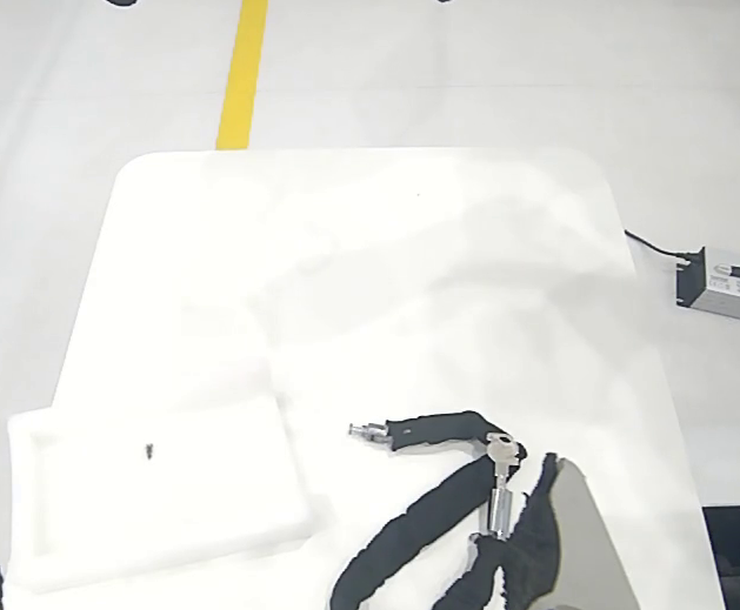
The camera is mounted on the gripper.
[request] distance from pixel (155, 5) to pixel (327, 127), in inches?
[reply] Looks like 41.0in.
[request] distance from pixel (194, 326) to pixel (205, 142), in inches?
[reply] Looks like 53.6in.
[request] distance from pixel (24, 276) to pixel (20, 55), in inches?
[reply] Looks like 46.2in.
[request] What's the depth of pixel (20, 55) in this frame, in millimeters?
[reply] It's 2087mm away.
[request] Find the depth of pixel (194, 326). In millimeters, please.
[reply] Around 590mm.
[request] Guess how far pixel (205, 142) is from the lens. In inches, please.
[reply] Depth: 70.9in.
